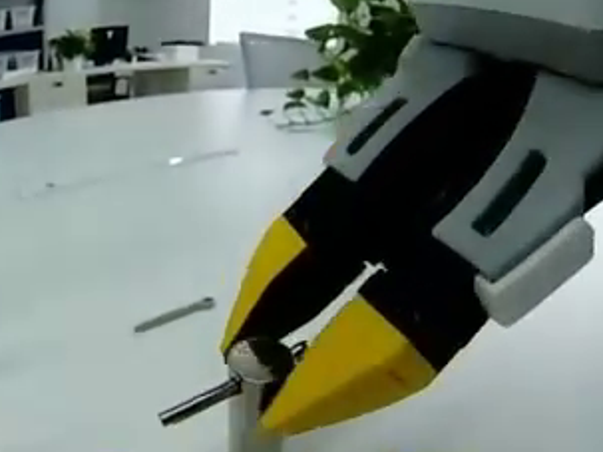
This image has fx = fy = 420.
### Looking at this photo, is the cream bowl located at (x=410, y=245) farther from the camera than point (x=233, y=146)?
not in view

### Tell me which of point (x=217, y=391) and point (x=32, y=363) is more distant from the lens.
point (x=32, y=363)

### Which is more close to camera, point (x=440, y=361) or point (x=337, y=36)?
point (x=440, y=361)

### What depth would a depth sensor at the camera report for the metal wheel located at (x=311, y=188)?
not visible

